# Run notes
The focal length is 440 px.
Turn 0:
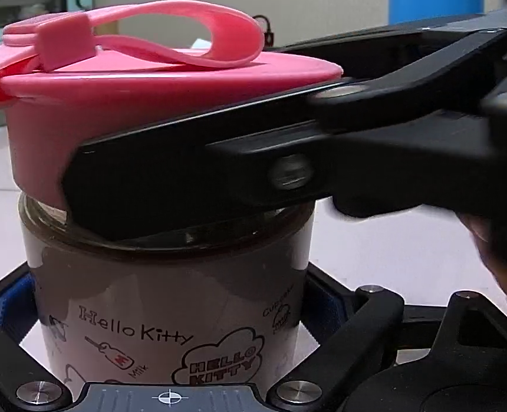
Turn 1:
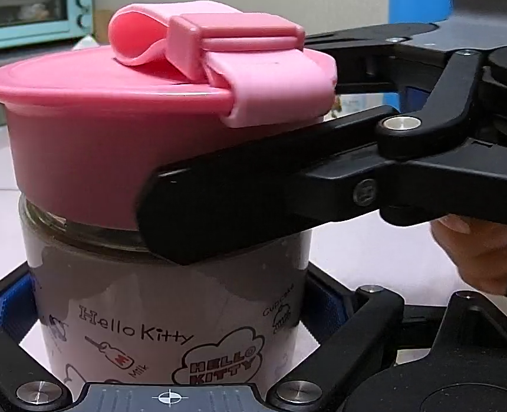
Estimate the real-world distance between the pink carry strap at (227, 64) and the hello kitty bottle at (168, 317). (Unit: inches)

2.0 in

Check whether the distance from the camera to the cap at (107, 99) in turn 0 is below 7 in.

yes

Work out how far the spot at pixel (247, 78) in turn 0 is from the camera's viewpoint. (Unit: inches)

2.9 in

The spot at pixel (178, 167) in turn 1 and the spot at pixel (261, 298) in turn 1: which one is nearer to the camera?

the spot at pixel (178, 167) in turn 1

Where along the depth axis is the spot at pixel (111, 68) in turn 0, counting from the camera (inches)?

2.9 in

